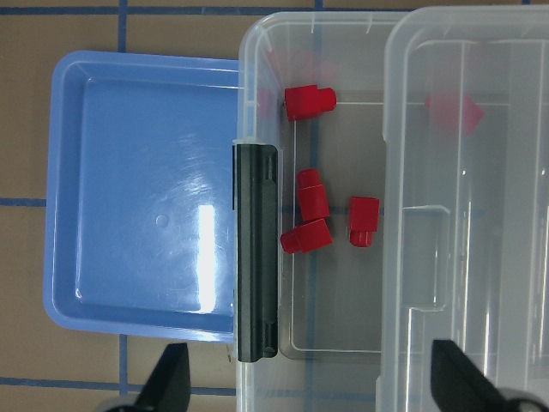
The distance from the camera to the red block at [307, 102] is 44.9 cm.
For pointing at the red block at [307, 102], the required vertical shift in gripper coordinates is up.
